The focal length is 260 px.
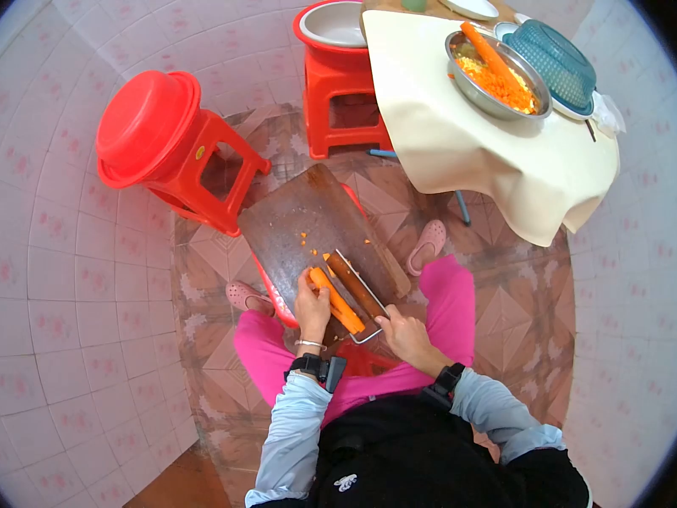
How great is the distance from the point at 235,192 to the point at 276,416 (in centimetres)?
83.5

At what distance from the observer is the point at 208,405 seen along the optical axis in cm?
99.9

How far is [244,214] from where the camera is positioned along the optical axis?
23.38 inches

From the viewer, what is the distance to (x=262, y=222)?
59.0 cm

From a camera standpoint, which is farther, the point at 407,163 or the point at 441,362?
the point at 407,163

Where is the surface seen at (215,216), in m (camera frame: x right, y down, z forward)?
(-0.465, -0.144, 0.908)

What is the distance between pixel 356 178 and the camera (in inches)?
43.96

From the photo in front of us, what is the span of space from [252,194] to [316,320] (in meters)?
0.848

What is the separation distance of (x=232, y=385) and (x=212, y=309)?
1.187 feet

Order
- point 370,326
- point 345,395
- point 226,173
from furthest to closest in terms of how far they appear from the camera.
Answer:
point 226,173 → point 370,326 → point 345,395

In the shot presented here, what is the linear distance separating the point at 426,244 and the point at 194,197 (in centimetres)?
87.2

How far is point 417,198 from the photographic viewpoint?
1099mm

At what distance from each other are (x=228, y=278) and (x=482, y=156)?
3.343 ft

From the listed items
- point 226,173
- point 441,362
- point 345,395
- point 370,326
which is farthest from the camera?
point 226,173

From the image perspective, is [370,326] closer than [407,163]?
No

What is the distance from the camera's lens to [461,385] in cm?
35.4

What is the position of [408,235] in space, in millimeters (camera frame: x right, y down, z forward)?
(298, -80, 1086)

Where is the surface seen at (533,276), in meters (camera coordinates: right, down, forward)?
(0.997, 0.114, 1.056)

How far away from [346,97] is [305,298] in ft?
3.796

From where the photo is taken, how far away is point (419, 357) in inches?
15.80

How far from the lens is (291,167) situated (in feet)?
3.702

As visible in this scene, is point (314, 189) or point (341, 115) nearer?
point (314, 189)

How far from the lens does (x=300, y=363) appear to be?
40.0 centimetres
